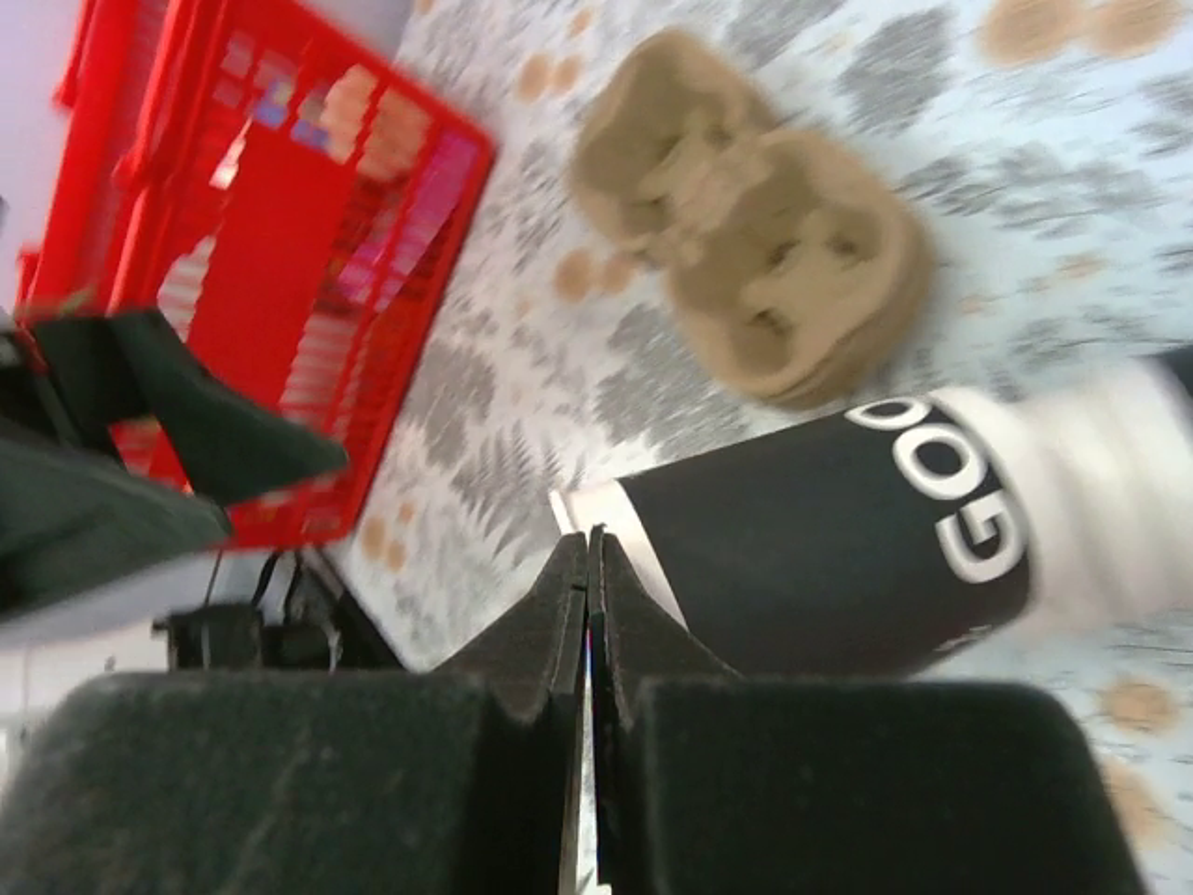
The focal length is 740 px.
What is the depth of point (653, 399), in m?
0.446
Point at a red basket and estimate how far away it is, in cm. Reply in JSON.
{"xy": [301, 271], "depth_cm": 51.8}
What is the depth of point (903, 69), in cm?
36.0
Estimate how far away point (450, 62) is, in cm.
65.2
